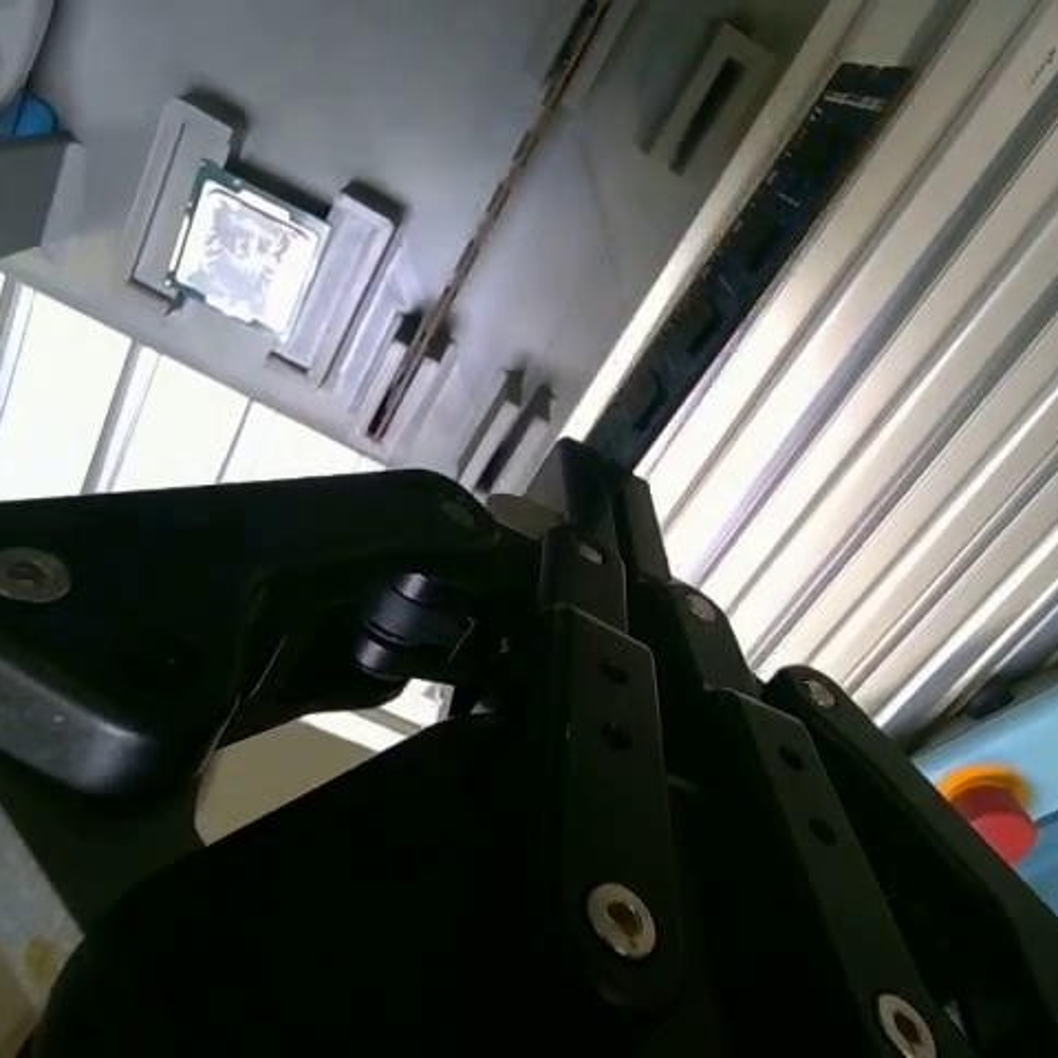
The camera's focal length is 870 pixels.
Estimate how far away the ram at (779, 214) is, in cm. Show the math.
Physical span ≈ 7.6 cm
Edge pixels: (612, 460), (881, 67)
Span in pixels = sqrt((881 - 612)^2 + (460 - 67)^2) = 476 px
Depth = focal length * physical span / span in pixels = 870 * 7.6 / 476 = 13.9 cm
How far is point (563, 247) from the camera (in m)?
0.25
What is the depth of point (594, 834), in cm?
6.8
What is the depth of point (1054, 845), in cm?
33.6
